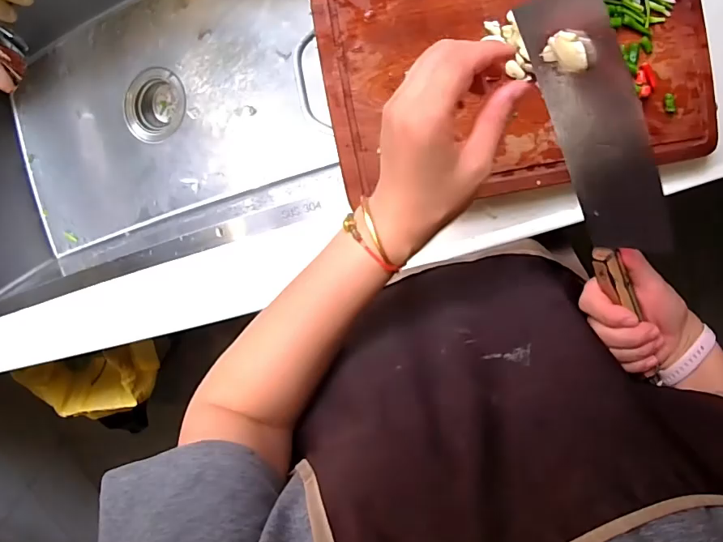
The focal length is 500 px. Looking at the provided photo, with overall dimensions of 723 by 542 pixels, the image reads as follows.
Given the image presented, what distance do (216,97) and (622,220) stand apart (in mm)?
577

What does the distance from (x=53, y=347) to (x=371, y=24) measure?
61.3 centimetres

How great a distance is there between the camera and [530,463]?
9.20 inches

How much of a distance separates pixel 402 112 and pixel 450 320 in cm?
16.7

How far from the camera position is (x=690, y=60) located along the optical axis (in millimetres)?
396

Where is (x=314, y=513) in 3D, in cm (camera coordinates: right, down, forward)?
(-2.8, 12.2, 23.1)

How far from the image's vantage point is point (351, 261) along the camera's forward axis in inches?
12.74

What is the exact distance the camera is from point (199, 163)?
706mm

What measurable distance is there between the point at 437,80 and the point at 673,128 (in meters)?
0.319

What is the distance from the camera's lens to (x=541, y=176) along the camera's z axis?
1.497 ft

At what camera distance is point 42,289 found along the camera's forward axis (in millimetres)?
602

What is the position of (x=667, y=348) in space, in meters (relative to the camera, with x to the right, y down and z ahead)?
(0.244, 0.070, 0.348)

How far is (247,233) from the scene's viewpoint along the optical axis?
541 millimetres

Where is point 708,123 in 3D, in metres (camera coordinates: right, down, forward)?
(0.362, -0.151, 0.418)

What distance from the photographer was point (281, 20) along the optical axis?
0.631 metres

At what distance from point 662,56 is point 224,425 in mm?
511

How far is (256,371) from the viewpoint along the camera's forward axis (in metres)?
0.329

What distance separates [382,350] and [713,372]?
275 mm
